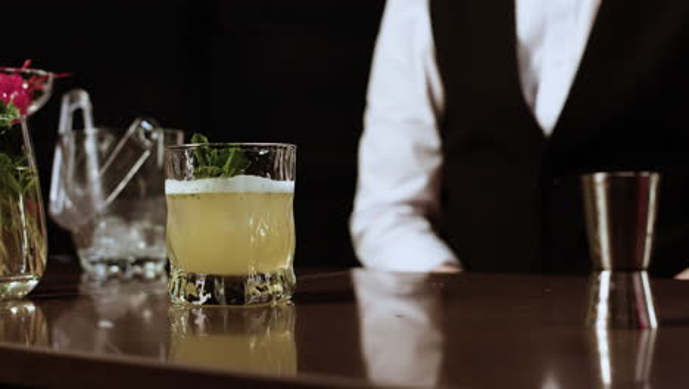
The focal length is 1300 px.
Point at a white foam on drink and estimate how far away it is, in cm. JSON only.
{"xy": [228, 186], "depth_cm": 81.9}
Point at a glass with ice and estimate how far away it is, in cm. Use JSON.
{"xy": [230, 223], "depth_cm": 82.1}
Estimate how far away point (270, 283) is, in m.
0.826
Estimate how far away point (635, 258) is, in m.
0.701
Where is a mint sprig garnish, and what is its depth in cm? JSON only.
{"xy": [217, 159], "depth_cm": 81.6}
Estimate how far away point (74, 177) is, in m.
1.151
